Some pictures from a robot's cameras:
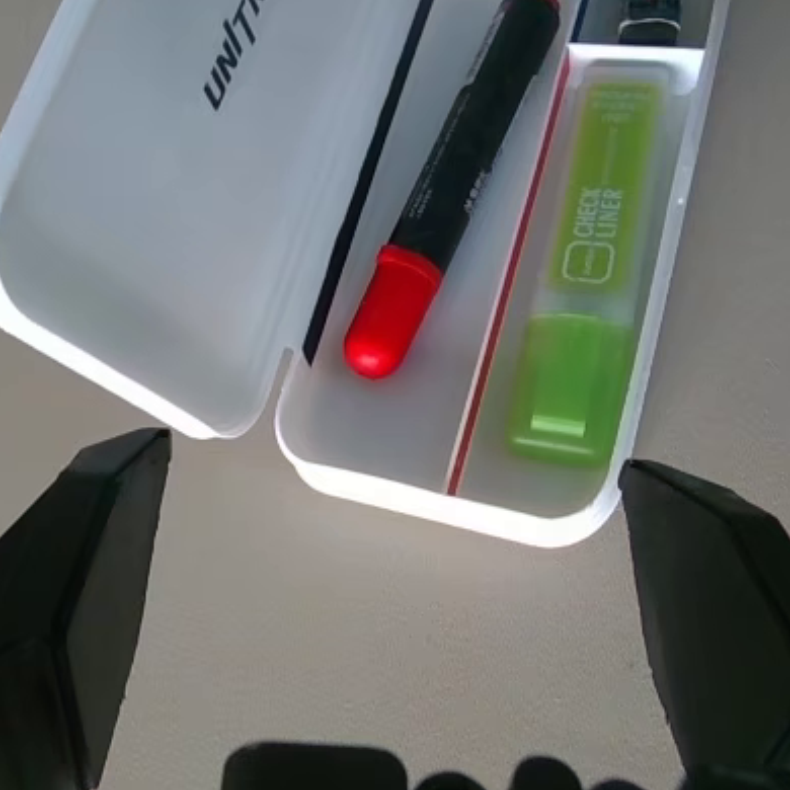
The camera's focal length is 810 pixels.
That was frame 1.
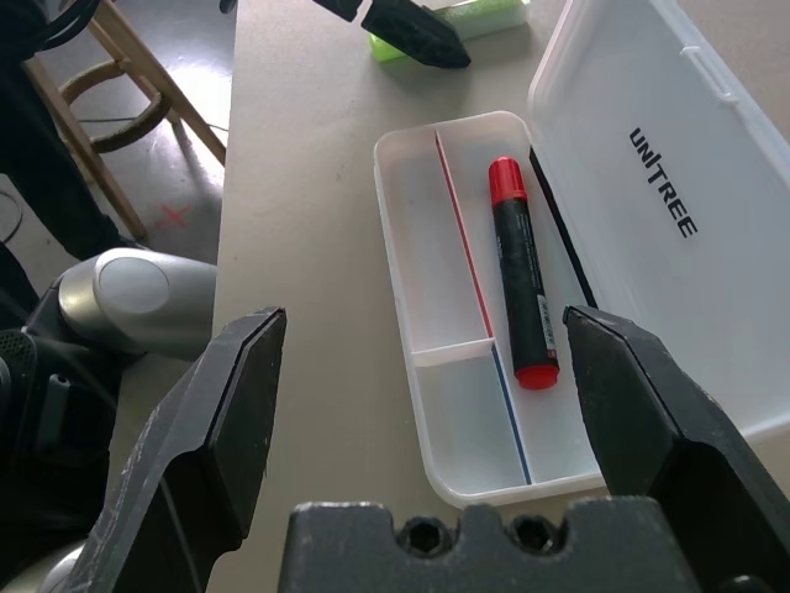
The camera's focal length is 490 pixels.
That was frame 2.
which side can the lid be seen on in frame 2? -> right
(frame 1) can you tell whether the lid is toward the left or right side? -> left
